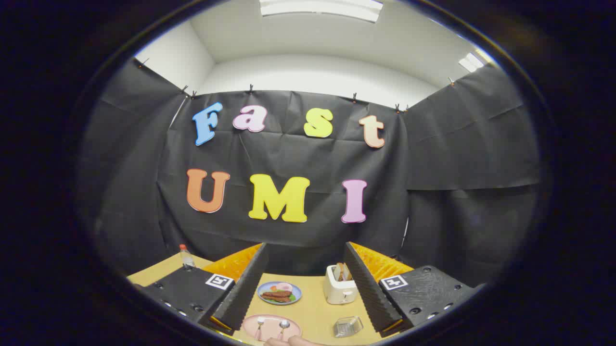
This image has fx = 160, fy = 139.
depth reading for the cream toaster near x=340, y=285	44.1 centimeters
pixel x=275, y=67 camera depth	106.4 centimeters
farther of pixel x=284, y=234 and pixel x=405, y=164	Pixel x=405, y=164
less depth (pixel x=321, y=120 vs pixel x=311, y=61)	Pixel x=321, y=120
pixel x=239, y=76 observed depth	101.2 centimeters
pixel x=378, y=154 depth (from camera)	97.7 centimeters
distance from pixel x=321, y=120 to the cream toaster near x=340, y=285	105.1 centimeters
